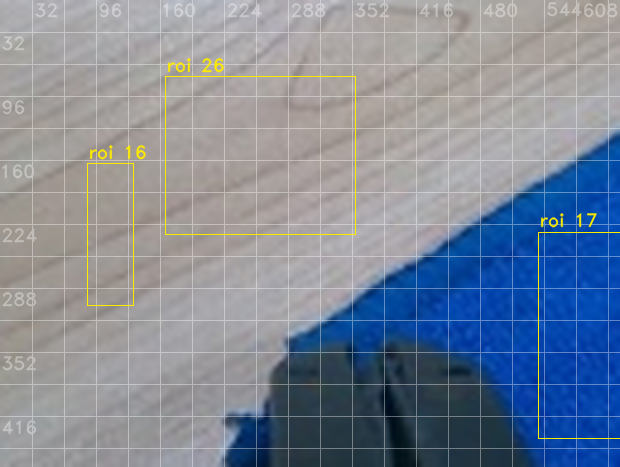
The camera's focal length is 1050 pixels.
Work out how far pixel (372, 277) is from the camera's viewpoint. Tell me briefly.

Looks like 12.8 cm.

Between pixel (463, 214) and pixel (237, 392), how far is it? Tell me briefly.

Looks like 3.8 cm.

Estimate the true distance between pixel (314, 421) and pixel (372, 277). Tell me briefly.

About 4.3 cm apart.

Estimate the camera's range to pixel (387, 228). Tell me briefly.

That's 13.2 cm.

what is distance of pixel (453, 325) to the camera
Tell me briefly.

Roughly 10.6 cm.

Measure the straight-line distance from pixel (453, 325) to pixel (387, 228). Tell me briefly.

Looks like 2.9 cm.

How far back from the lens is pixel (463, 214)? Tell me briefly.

Close to 13.5 cm.

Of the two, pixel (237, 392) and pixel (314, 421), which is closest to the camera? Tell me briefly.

Pixel (314, 421) is the nearer one.

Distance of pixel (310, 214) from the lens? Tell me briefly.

Pixel (310, 214) sits about 13.3 cm away.

